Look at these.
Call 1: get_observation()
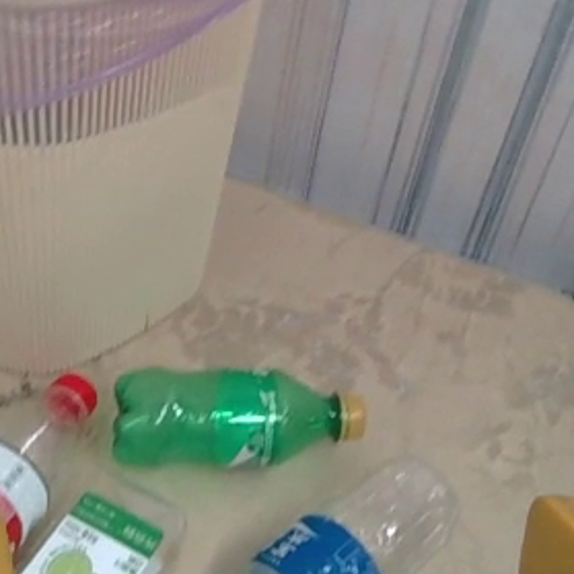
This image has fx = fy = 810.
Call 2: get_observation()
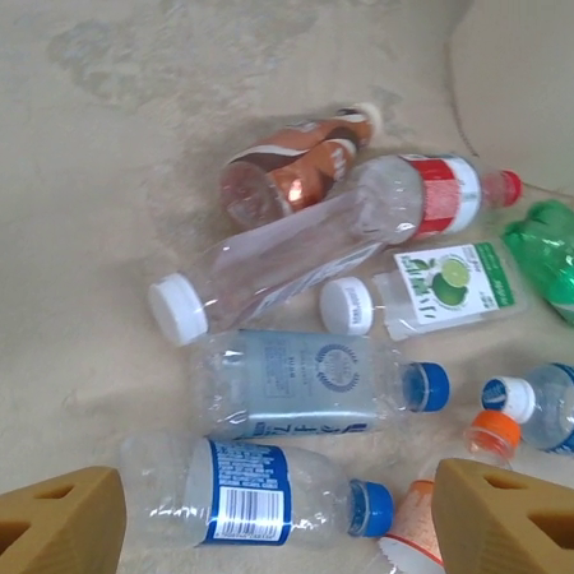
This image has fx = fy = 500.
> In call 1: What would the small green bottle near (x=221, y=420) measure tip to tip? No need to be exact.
I'd put the small green bottle near (x=221, y=420) at 16 cm.
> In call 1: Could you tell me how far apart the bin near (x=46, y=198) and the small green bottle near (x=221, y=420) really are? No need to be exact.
Roughly 17 cm in a straight line.
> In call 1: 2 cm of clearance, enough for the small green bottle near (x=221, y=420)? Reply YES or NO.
NO
